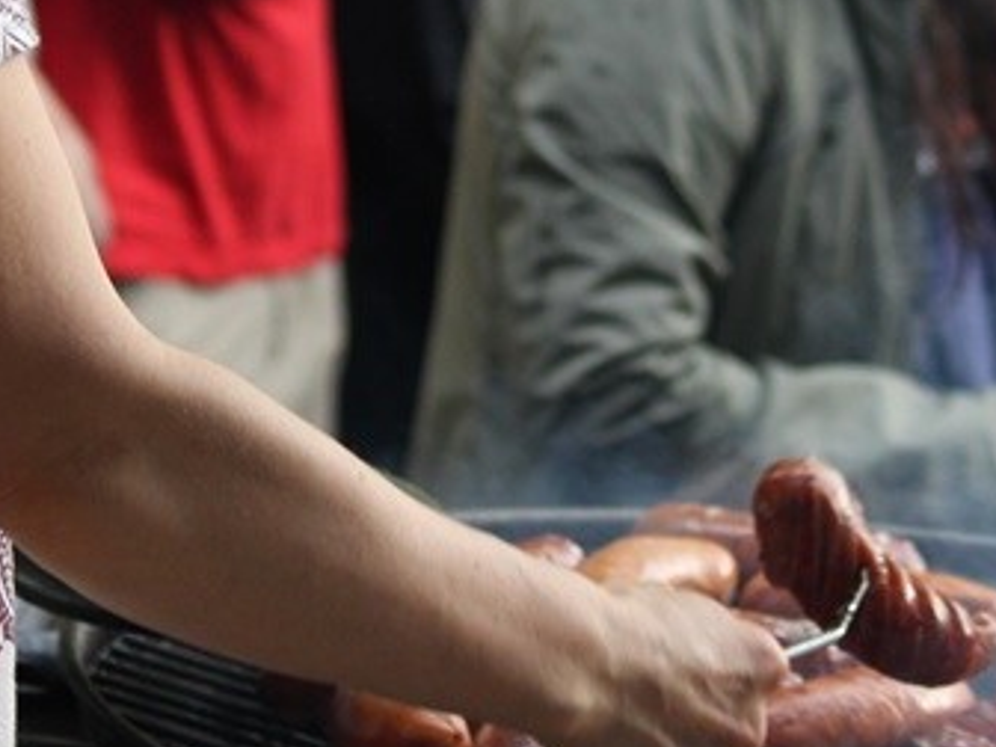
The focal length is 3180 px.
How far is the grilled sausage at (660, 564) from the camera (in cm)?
285.0
